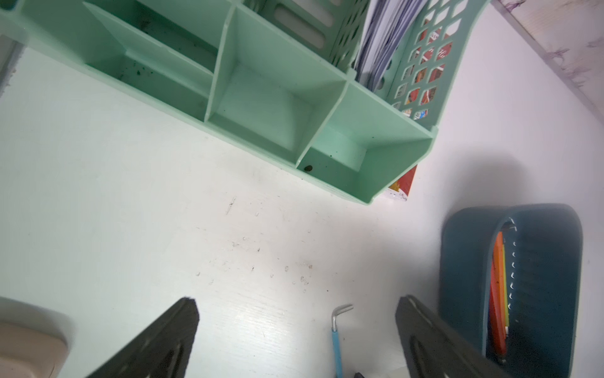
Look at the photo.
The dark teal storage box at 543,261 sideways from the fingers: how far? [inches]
In the left-right direction, the dark teal storage box at 543,261 is displaced from the claw by 13.2 inches right.
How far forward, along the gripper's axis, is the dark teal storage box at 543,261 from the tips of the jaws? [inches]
Depth-wise, along the approach, the dark teal storage box at 543,261 lies in front of the fingers by 6.0 inches.
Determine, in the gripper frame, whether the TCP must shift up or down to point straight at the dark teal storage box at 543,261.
In the gripper's frame, the vertical direction toward the dark teal storage box at 543,261 is down.
